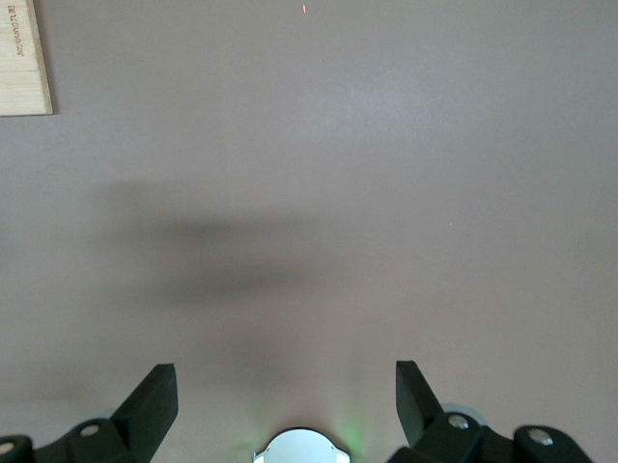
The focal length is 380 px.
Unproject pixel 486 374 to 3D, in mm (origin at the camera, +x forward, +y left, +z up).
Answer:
(688, -324, -263)

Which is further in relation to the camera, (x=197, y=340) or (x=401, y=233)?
(x=197, y=340)

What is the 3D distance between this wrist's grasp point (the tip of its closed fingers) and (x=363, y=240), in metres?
0.486

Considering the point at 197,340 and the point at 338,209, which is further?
the point at 197,340

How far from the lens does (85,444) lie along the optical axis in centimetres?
9.8

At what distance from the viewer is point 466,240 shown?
634 millimetres

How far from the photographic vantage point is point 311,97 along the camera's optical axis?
58.9 cm

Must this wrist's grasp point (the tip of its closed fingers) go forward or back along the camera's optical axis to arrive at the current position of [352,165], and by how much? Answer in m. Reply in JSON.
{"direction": "forward", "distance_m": 0.447}

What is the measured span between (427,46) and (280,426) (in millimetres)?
720

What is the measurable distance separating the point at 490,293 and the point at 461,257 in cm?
8.8

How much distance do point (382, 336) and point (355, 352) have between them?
58 millimetres

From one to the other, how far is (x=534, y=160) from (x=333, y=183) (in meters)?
0.329

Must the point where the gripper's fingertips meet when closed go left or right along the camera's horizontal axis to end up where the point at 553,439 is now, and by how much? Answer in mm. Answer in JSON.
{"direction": "right", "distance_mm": 71}

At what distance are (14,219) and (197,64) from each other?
16.40 inches

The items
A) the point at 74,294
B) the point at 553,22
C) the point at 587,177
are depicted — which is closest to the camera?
the point at 553,22

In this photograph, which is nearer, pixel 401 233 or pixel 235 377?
pixel 401 233

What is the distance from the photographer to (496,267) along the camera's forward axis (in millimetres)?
644

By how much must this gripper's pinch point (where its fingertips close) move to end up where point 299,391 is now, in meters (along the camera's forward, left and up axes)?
(0.538, 0.011, -0.239)

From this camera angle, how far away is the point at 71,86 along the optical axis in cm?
59.0

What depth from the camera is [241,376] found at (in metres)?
0.697

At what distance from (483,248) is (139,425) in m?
0.626

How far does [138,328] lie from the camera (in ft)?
2.228

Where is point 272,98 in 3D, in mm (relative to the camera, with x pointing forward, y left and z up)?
(590, 61, 213)

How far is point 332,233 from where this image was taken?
0.636 metres

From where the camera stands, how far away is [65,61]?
0.582 meters

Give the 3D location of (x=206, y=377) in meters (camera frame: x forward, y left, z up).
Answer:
(0.699, 0.198, -0.272)

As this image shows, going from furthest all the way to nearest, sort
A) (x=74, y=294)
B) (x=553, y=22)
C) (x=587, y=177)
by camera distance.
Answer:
1. (x=74, y=294)
2. (x=587, y=177)
3. (x=553, y=22)
